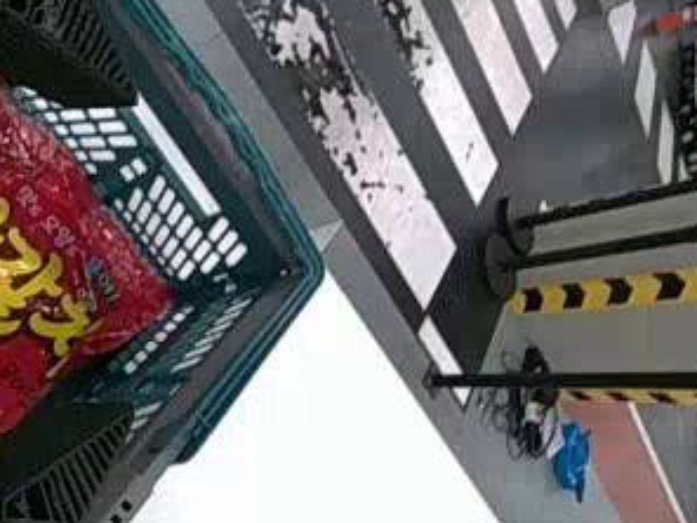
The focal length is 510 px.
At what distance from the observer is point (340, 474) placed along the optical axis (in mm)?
480

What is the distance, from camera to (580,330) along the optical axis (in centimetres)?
243.0

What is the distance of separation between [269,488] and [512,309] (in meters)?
2.297

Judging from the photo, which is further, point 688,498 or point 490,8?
point 688,498

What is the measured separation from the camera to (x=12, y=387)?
242 mm

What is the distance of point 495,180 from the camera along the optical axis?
8.739ft

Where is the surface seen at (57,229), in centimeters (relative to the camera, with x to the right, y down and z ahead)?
(-15.8, -1.7, 27.0)

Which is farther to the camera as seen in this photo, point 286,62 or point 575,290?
point 575,290

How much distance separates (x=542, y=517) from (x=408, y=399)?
2.326 m

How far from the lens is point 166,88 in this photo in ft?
0.784

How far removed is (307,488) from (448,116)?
218.4 cm

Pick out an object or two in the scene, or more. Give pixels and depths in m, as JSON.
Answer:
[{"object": "red snack bag", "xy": [5, 267], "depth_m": 0.239}]

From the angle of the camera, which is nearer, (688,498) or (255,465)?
(255,465)

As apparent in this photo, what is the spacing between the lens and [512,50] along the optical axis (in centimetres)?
314.4

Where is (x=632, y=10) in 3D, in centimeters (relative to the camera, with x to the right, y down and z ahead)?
(363.4, -322.4, 660.1)

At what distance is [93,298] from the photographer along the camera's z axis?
0.913 ft

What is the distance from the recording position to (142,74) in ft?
0.791

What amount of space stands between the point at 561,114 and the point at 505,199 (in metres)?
1.410
